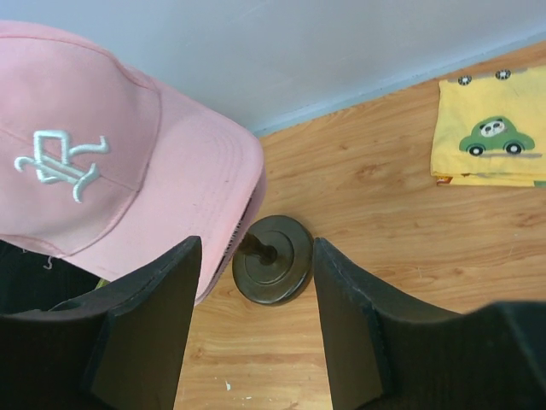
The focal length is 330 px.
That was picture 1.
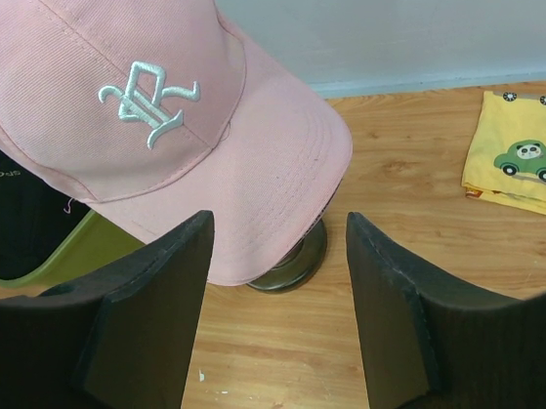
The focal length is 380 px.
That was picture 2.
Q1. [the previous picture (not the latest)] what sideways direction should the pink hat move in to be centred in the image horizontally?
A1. Right

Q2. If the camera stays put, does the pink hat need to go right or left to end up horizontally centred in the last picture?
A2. Right

